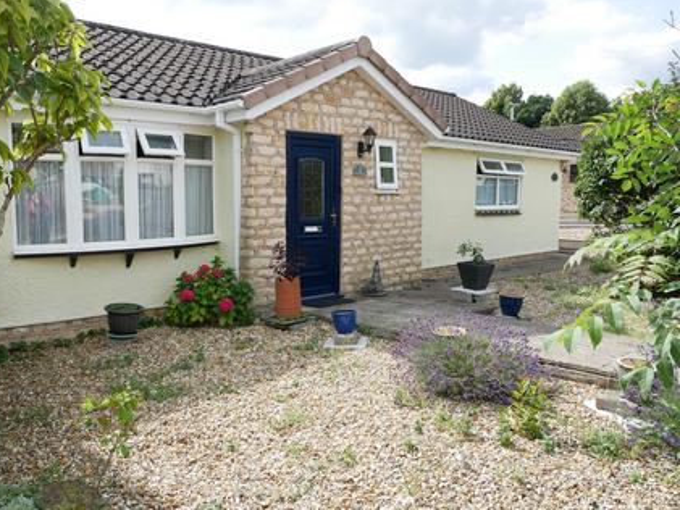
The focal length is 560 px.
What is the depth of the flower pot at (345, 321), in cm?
669.9
